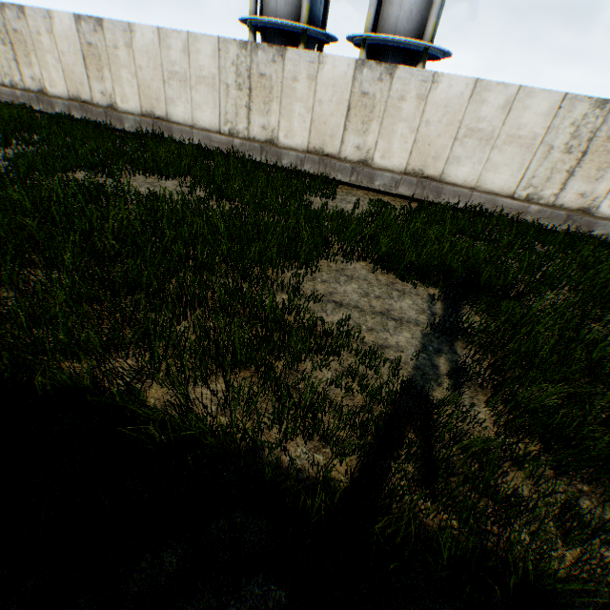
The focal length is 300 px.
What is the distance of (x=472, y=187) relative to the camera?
1050 centimetres

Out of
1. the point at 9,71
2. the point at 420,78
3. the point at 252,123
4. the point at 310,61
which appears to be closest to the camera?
the point at 420,78

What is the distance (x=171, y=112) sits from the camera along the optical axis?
12.3 m

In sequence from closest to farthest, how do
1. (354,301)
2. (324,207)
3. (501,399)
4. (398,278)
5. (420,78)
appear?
(501,399)
(354,301)
(398,278)
(324,207)
(420,78)

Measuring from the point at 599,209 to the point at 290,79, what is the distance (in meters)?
11.0

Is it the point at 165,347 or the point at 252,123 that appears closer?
the point at 165,347

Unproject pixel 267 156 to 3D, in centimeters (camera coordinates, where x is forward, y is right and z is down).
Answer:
(1203, -149, -585)

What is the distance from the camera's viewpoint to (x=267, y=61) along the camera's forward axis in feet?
34.2

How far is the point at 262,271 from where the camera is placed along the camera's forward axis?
5.47m

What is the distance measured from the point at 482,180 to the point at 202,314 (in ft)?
34.9

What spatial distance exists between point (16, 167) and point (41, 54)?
33.6 feet

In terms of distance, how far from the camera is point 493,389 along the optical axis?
3926 mm

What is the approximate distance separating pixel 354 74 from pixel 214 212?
7329mm

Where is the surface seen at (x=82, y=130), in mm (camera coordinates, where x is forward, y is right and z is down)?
(11742, -8568, -6733)

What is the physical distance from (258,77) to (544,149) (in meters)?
9.67

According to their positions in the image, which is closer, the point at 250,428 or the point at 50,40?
the point at 250,428

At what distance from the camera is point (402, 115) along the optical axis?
10.1 meters

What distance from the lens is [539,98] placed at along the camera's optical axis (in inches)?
349

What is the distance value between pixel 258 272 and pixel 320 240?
5.80 feet

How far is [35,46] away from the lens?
41.4 feet

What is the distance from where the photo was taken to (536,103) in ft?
29.3

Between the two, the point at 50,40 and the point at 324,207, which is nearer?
the point at 324,207

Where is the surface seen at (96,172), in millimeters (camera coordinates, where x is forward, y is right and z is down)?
(8203, -5601, -3576)
